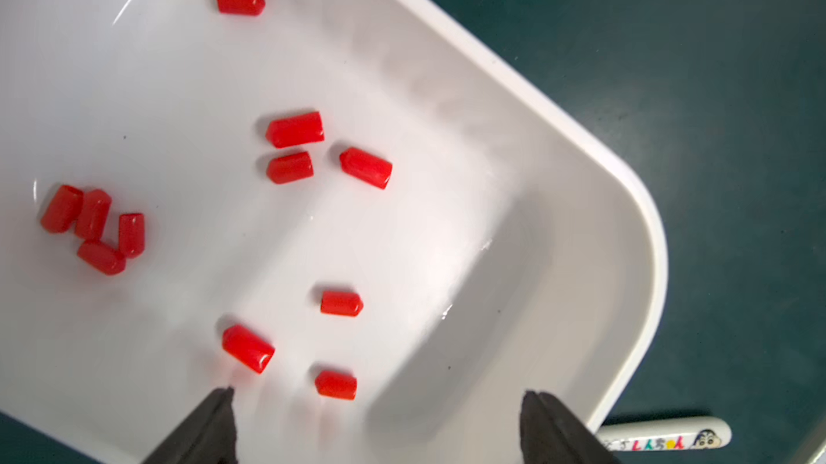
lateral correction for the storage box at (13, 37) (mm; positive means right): -139
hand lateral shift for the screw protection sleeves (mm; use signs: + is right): -39
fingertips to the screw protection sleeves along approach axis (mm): 101
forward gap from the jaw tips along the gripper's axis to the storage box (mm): 93
